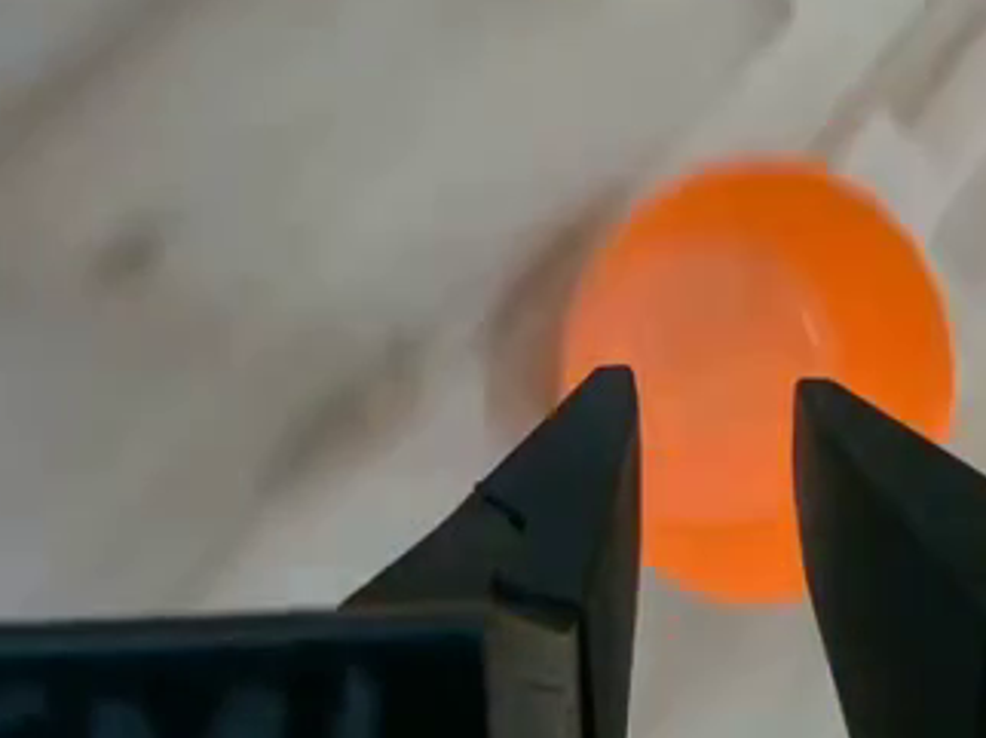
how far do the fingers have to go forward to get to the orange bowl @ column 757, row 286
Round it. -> The orange bowl @ column 757, row 286 is 8 in ahead.
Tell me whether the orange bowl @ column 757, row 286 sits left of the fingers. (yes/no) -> No.
